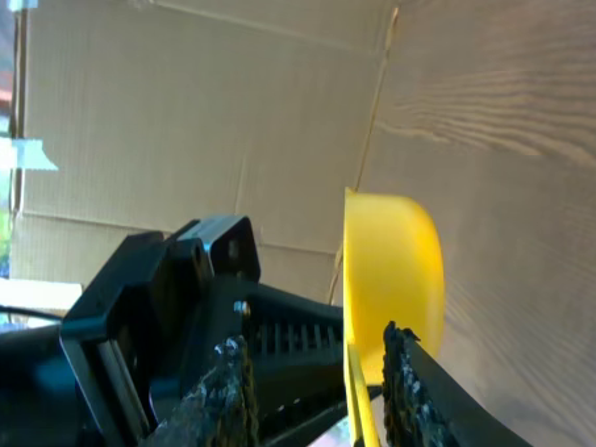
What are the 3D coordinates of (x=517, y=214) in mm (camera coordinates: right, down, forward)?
(196, -8, 377)

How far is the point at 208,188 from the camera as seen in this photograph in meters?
0.773

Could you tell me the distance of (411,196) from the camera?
0.585m

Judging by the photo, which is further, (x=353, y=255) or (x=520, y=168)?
(x=520, y=168)

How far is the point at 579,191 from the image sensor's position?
0.316 meters

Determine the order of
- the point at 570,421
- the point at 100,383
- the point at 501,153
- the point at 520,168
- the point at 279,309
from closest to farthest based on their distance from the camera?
the point at 100,383, the point at 279,309, the point at 570,421, the point at 520,168, the point at 501,153

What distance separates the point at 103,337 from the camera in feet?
0.363

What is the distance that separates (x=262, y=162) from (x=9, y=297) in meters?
0.529

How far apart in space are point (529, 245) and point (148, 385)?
334 mm

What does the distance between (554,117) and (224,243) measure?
1.006 ft

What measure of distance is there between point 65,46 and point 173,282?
0.694 meters

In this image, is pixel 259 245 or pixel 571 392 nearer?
pixel 571 392

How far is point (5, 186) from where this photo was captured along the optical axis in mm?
722

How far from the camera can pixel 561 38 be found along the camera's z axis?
1.162ft

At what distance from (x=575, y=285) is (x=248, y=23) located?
0.626 meters

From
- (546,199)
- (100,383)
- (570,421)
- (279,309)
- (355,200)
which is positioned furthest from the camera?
(546,199)

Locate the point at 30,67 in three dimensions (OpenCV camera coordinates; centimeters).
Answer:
(-42.7, -25.0, 68.0)

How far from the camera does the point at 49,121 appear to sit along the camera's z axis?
2.309 ft

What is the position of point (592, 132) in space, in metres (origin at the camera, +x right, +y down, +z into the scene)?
(0.219, -0.068, 0.311)

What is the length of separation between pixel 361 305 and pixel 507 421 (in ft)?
1.053

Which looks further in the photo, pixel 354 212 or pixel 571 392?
pixel 571 392

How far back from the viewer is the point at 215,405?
0.225ft

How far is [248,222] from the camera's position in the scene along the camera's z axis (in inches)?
8.57
